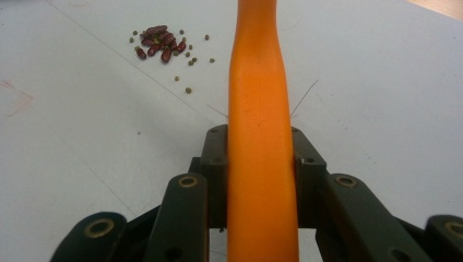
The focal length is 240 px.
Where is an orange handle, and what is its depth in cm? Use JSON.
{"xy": [262, 211], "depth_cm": 7.4}
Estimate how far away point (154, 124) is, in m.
0.202
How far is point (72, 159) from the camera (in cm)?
18.5
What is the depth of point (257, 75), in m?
0.100
